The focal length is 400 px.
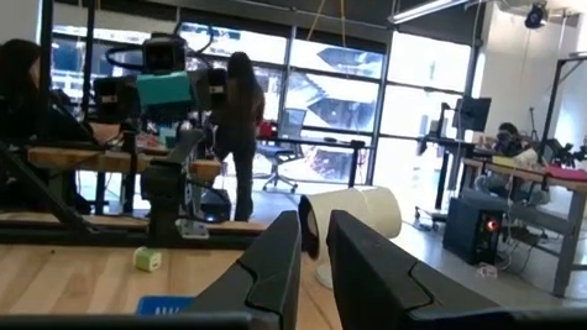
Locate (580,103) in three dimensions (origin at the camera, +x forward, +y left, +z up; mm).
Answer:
(3734, -2629, 567)

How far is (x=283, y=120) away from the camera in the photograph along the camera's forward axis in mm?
4478

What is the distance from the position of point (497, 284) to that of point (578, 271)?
0.59 meters

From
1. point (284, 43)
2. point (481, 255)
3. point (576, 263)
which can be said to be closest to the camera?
point (576, 263)

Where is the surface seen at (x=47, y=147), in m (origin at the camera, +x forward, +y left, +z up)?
(1.606, 1.002, 0.071)

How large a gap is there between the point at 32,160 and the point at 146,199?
1.09 m

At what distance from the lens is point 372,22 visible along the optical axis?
15.116ft

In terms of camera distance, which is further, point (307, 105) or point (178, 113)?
point (307, 105)

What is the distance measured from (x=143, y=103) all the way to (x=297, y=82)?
13.587 ft

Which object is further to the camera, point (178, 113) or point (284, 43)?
point (284, 43)

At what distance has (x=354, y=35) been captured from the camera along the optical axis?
459.3 cm

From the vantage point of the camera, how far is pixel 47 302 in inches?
19.72

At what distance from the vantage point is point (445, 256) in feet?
11.01

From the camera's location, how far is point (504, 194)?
3539mm

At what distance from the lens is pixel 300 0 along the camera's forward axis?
441.2 centimetres

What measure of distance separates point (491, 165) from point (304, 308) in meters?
3.25

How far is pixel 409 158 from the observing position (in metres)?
4.90

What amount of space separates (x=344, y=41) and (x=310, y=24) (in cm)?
43.0

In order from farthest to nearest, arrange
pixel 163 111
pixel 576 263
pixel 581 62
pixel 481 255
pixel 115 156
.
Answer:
pixel 581 62
pixel 481 255
pixel 576 263
pixel 115 156
pixel 163 111

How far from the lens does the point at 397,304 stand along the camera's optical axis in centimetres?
6.4

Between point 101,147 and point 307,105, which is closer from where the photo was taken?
point 101,147

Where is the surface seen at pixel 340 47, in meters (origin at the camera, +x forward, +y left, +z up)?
(4.587, -0.529, 1.333)

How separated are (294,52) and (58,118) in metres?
3.14
